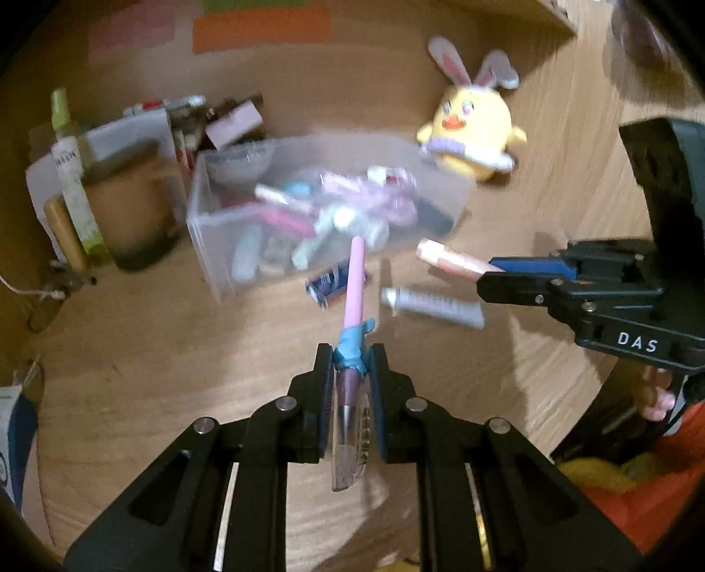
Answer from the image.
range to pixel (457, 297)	22.9 centimeters
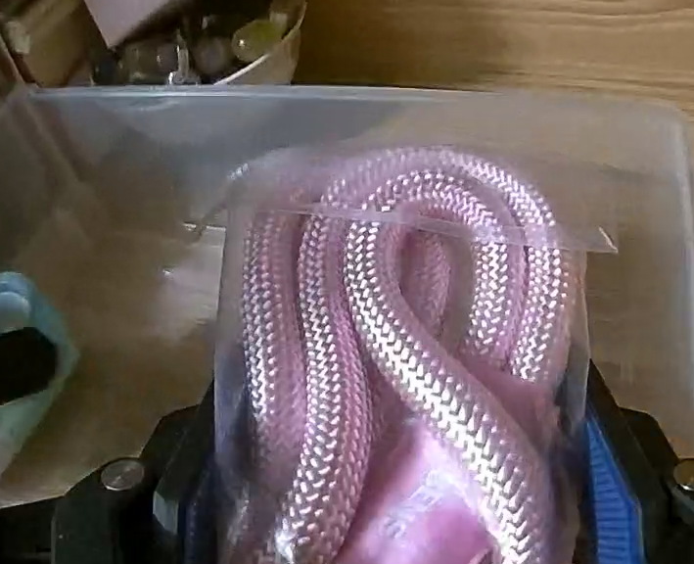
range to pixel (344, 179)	13.0 centimeters
